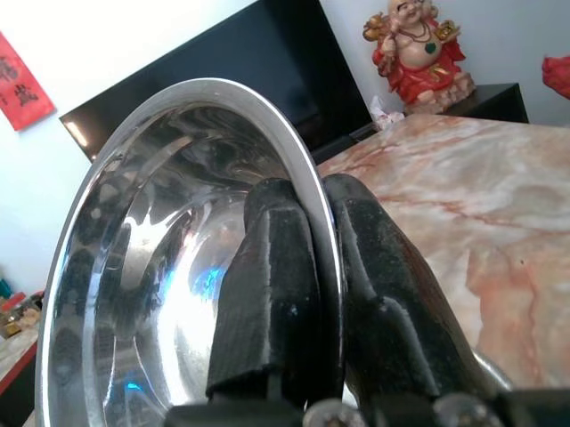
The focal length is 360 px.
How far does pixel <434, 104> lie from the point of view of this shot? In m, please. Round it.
around 1.38 m
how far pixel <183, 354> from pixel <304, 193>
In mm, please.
around 113 mm
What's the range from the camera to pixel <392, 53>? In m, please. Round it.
around 1.35 m
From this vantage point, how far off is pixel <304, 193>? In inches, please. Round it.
around 3 in
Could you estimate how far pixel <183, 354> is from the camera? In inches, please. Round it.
around 6 in
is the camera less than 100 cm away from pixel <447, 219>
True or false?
true
